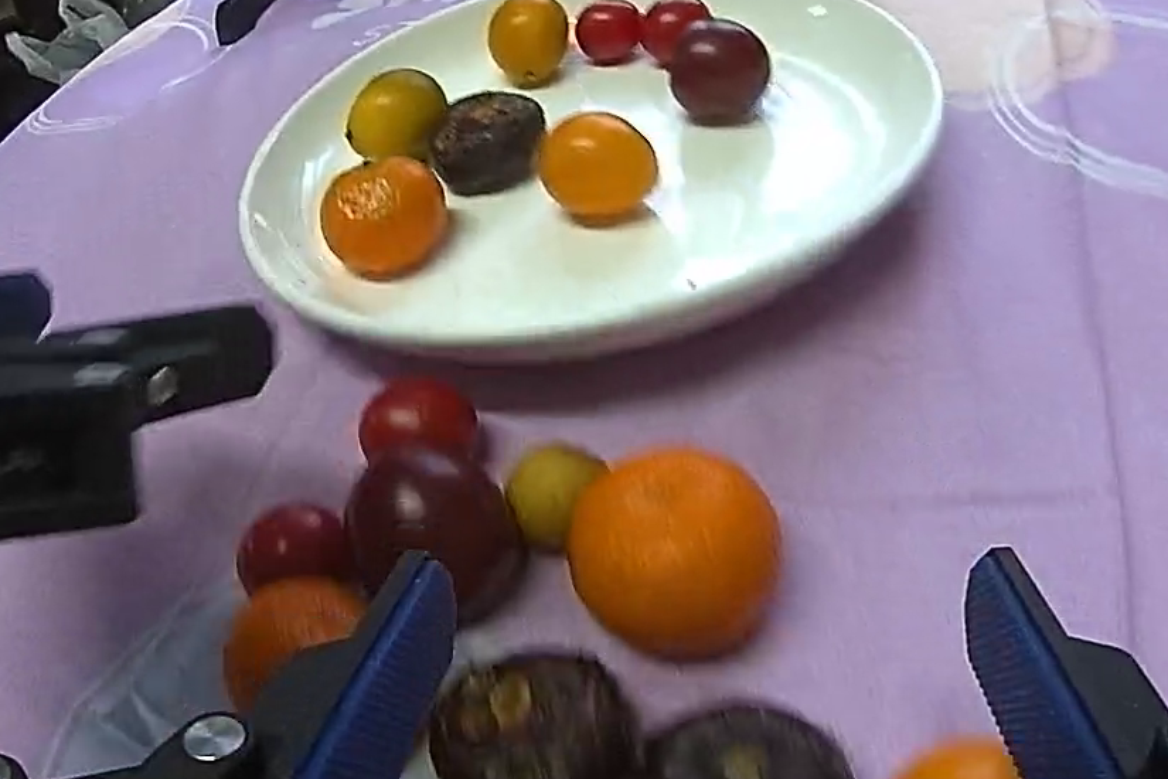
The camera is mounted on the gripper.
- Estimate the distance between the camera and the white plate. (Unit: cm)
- 29.0 cm
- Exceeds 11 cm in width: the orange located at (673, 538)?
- no
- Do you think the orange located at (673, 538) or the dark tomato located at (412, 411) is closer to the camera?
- the orange
